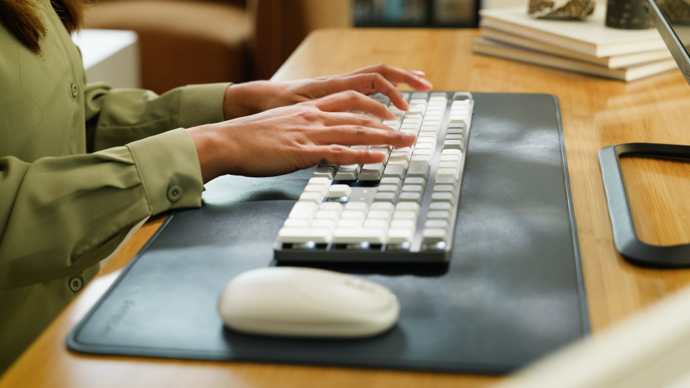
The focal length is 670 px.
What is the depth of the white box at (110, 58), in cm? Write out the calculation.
Edges: (71, 38), (137, 38)
True span ≈ 16.7 cm
Span in the image = 137 − 71 = 66 px
Depth = focal length × true span ÷ span in the image = 670 × 16.7 ÷ 66 = 169.5 cm
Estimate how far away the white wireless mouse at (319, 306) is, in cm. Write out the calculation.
Edges: (217, 302), (400, 303)
True span ≈ 10.5 cm
Span in the image = √((400 − 217)² + (303 − 302)²) = 183 px
Depth = focal length × true span ÷ span in the image = 670 × 10.5 ÷ 183 = 38.4 cm
